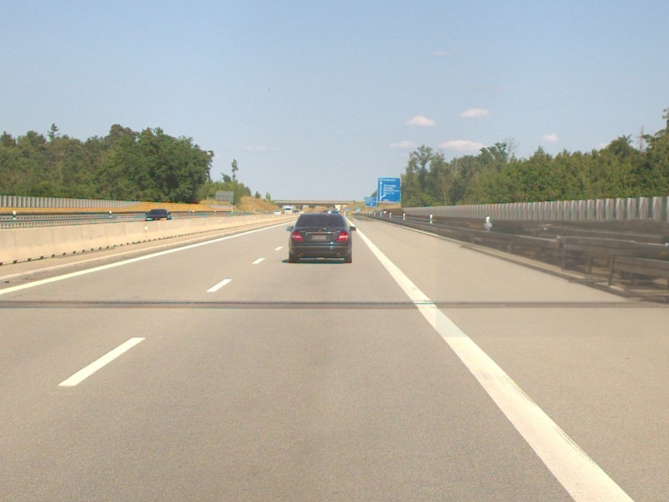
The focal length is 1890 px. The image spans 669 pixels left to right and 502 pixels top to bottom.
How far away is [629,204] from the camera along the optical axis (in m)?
53.0

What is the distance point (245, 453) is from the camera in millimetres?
11846

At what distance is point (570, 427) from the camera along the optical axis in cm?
1316

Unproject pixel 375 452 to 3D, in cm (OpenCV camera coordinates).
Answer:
(26, 125, 1189)

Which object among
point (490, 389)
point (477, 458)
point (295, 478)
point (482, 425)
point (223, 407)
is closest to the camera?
point (295, 478)

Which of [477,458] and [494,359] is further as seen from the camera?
[494,359]

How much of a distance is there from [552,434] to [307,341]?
8.63 metres

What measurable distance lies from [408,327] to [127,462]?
40.8ft

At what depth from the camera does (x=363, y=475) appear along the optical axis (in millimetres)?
10879

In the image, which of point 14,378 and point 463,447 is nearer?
point 463,447

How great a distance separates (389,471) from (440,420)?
8.21 ft

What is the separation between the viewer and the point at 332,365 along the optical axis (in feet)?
59.9

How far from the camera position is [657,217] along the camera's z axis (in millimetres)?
46855

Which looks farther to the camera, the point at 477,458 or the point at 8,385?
the point at 8,385

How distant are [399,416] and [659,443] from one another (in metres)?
2.30

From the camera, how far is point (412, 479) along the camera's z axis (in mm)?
10794

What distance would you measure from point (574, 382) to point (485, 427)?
359 centimetres

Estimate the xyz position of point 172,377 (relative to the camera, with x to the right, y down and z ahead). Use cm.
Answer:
(-145, 112, 1695)

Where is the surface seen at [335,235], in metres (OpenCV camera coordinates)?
(0.03, -0.42, 50.17)

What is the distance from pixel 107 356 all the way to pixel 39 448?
726 centimetres

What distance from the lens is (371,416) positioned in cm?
1395

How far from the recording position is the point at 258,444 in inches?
483

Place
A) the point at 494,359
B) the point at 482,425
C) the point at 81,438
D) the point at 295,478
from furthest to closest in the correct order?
the point at 494,359, the point at 482,425, the point at 81,438, the point at 295,478
